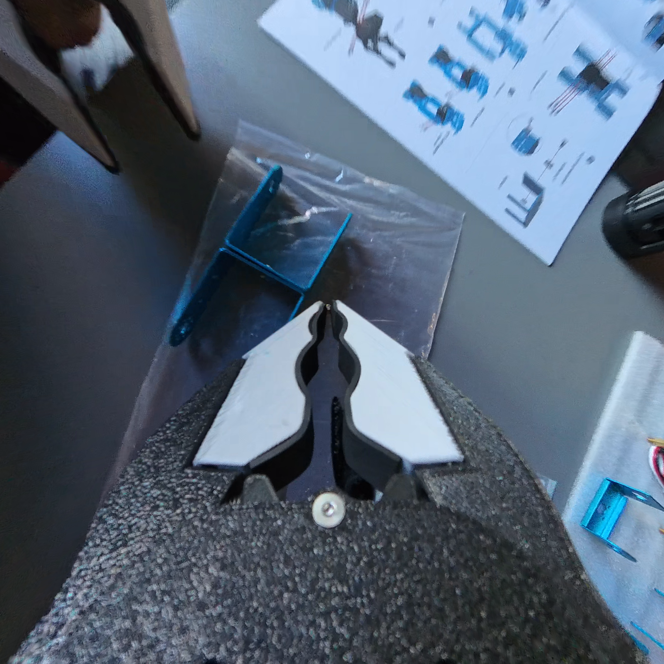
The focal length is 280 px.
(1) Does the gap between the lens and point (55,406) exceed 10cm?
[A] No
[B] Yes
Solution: B
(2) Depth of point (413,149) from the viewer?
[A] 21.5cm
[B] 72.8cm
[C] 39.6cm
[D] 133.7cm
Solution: A
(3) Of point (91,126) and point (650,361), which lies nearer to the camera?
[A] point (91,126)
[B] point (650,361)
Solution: A
